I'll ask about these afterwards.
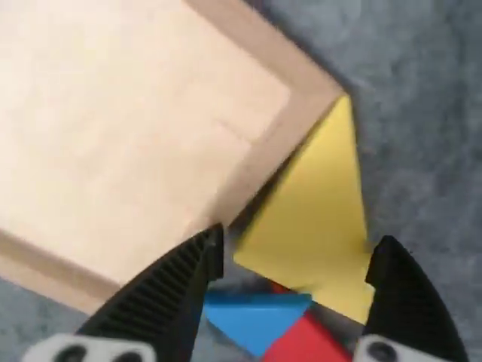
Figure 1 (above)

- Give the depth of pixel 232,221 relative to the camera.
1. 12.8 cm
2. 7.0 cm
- 1. 12.8 cm
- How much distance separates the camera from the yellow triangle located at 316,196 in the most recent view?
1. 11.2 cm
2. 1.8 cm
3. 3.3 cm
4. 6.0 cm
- 1. 11.2 cm
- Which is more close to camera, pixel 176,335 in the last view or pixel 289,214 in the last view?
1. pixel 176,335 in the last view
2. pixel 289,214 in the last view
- 1. pixel 176,335 in the last view
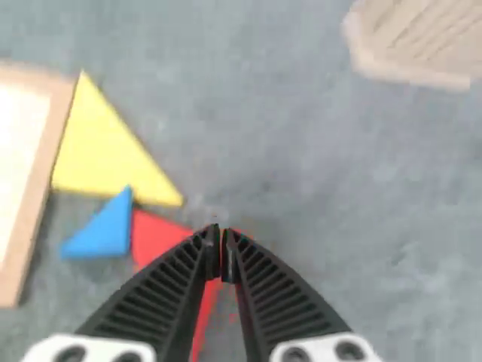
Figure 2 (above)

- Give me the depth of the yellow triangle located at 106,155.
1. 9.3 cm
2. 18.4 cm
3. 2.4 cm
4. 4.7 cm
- 2. 18.4 cm
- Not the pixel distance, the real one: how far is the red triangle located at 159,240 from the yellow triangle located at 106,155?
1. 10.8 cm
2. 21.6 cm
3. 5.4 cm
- 3. 5.4 cm
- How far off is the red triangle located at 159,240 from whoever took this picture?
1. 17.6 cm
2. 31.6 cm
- 1. 17.6 cm
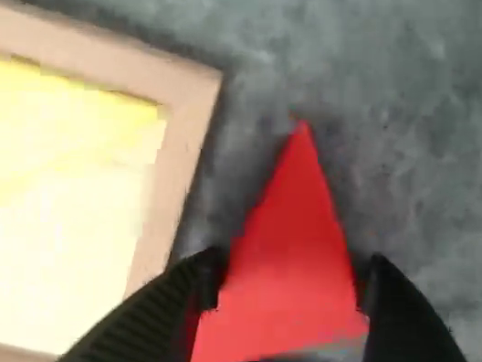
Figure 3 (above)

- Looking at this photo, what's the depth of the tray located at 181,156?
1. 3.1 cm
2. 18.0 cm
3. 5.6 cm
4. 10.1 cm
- 4. 10.1 cm
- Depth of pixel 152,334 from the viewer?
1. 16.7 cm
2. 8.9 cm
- 2. 8.9 cm
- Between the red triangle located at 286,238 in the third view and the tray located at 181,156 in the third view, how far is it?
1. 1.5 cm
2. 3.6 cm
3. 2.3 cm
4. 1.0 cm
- 2. 3.6 cm
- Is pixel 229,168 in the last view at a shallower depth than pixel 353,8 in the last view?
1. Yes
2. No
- 2. No
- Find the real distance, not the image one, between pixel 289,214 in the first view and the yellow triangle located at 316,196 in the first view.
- 1.1 cm
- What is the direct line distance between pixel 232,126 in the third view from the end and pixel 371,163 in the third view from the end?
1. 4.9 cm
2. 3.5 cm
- 1. 4.9 cm
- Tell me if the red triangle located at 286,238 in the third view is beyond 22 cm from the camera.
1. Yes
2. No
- 2. No
